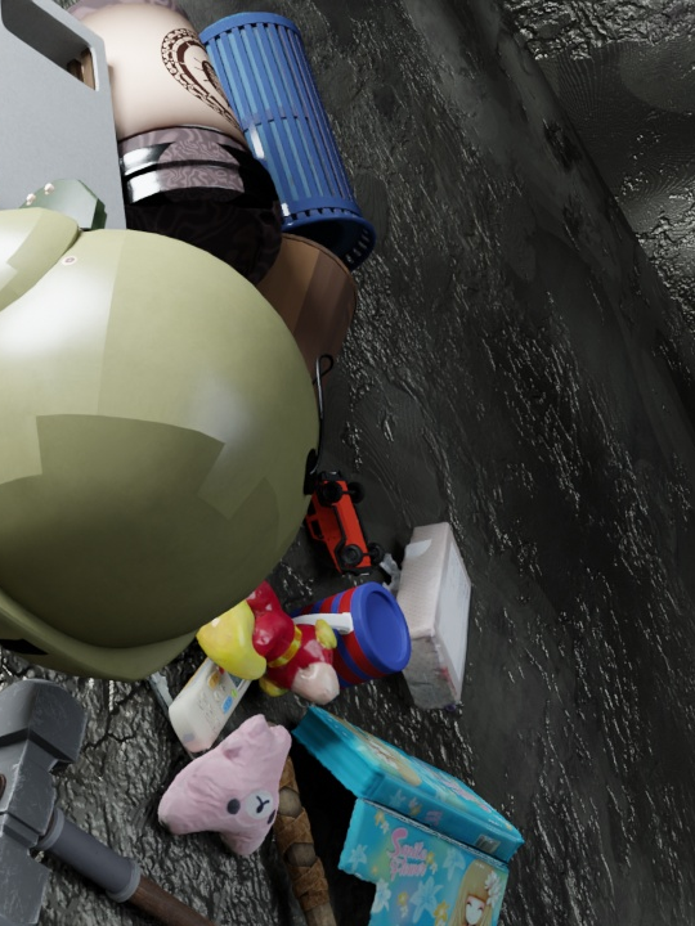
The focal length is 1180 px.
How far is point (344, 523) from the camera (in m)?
1.036
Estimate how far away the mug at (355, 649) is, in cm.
95.9
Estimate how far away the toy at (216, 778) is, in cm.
79.4
